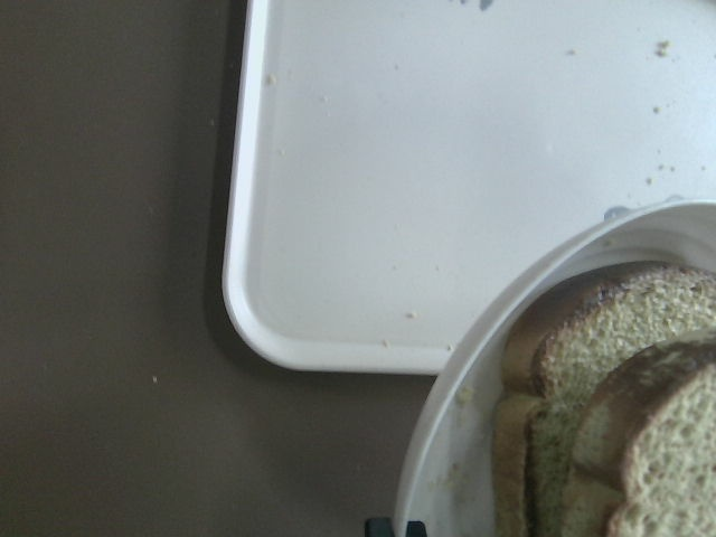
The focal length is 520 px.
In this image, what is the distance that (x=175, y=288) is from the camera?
0.22m

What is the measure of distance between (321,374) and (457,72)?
166mm

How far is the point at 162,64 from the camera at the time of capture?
8.40 inches

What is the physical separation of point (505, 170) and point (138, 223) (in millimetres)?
180

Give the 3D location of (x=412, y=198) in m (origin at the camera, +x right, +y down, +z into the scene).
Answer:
(0.026, -0.036, 0.256)

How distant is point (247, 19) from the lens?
22.8 centimetres

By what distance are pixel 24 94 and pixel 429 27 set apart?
0.18 meters

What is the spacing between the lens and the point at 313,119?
24.1 centimetres

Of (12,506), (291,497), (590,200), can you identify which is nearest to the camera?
(12,506)

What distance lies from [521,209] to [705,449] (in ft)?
0.53

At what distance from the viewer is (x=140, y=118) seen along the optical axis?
209 millimetres

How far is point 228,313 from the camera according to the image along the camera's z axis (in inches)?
8.81

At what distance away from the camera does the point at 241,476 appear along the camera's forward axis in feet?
0.74

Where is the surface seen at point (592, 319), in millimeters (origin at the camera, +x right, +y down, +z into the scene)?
(71, 14, 157)

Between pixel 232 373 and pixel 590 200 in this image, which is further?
pixel 590 200

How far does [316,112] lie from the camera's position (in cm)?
24.2

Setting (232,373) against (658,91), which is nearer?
(232,373)

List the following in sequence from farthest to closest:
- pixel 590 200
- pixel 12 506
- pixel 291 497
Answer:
pixel 590 200
pixel 291 497
pixel 12 506

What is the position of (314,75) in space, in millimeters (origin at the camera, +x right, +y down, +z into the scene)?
(-20, -91, 242)

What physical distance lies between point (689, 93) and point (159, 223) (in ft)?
1.03

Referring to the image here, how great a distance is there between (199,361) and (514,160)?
0.19m

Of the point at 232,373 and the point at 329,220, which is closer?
the point at 232,373

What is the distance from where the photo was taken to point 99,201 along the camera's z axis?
204mm
